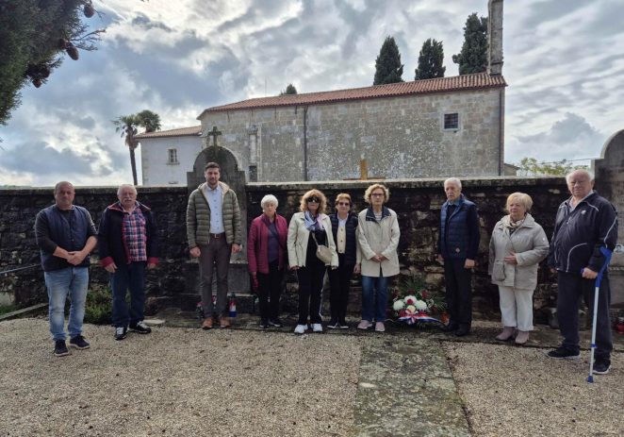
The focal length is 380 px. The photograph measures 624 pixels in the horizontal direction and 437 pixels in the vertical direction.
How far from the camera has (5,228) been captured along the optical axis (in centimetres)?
640

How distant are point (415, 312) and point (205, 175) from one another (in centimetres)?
318

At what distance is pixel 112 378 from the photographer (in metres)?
3.48

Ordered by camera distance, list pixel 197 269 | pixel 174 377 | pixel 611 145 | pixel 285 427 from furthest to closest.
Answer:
pixel 197 269 > pixel 611 145 > pixel 174 377 > pixel 285 427

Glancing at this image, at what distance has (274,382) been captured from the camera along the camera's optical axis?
334cm

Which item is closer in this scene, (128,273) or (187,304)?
(128,273)

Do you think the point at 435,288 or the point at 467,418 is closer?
the point at 467,418

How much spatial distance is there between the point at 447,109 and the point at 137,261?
1918 cm

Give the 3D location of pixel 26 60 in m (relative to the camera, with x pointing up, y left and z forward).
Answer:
(1.40, 2.54, 3.43)

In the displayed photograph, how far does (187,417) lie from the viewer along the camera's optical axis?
282 centimetres

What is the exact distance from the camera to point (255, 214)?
575cm

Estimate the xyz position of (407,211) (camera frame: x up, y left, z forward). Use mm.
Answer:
(93, -1342, 5387)

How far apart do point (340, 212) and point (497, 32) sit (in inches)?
808

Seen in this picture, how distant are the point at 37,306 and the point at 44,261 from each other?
2.52 metres

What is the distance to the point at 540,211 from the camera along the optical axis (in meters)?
5.00

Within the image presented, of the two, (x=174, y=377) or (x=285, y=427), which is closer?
(x=285, y=427)

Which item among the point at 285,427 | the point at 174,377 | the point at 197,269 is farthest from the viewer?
the point at 197,269

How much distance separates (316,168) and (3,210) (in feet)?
58.3

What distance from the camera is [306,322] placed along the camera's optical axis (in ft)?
15.8

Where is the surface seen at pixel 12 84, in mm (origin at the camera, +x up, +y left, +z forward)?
(1183, 2645, 3395)

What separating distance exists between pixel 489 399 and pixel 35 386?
12.6 ft

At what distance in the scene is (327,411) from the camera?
288cm

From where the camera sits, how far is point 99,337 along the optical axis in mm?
4621
